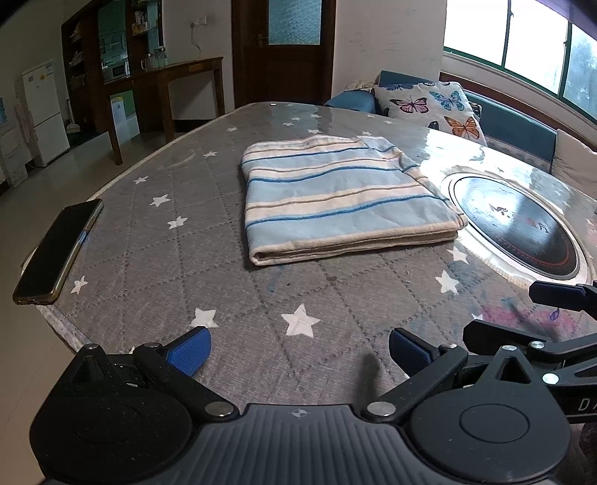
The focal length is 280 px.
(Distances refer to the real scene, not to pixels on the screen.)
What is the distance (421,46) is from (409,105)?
66.8cm

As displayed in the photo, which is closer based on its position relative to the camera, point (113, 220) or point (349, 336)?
point (349, 336)

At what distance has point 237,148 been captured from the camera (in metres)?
0.41

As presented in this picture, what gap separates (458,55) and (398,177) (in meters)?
2.52

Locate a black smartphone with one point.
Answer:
[56,250]

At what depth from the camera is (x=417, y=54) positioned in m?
1.43

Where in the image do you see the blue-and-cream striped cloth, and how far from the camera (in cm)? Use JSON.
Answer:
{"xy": [341, 198], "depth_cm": 25.9}

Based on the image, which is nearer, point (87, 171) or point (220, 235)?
point (220, 235)

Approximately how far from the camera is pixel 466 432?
0.05 m

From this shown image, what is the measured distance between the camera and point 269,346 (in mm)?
173

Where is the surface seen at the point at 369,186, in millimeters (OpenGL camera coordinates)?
(68, 76, -266)

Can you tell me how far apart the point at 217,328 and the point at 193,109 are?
110.70 inches

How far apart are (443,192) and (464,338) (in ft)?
0.88

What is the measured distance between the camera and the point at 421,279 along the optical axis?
0.22 m

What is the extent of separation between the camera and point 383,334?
0.593ft

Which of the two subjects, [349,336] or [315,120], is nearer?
[349,336]

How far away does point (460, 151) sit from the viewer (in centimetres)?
47.1

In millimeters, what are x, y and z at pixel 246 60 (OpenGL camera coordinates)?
(-479, 1745, -1914)

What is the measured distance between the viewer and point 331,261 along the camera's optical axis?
0.23m
